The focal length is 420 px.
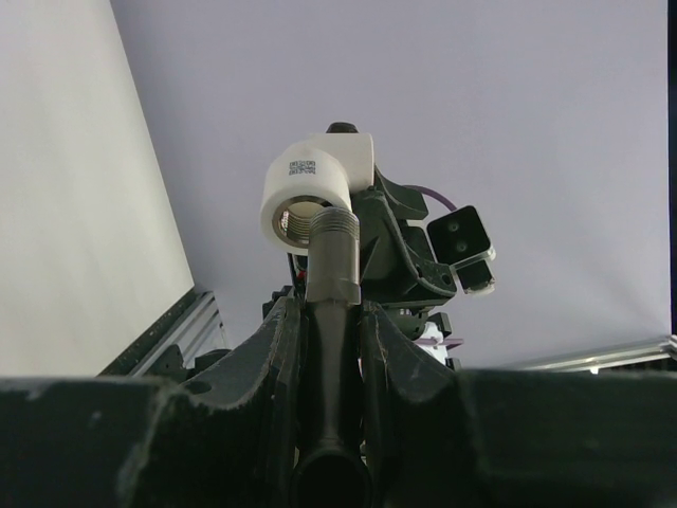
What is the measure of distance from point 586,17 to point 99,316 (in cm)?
88.2

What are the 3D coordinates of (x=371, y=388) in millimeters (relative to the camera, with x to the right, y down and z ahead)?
(7, 28, 88)

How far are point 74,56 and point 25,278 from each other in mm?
323

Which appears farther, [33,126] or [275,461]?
[33,126]

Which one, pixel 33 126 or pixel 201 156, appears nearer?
pixel 33 126

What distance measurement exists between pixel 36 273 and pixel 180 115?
1.434 ft

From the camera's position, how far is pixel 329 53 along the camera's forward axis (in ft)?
2.380

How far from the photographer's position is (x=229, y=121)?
757mm

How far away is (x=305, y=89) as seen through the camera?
2.432 ft

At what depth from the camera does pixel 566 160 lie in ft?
2.504

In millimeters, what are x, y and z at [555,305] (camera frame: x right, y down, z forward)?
(441, 100, 841)

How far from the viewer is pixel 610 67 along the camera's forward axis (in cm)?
72.0

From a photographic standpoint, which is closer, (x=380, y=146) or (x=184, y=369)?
(x=184, y=369)

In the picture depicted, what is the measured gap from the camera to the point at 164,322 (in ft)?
2.164

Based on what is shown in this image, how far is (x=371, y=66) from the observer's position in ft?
2.393

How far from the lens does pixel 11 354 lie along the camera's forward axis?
1.215 ft

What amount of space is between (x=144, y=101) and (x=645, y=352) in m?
1.117

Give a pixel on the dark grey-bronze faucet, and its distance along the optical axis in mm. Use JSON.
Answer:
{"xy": [333, 269], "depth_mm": 144}
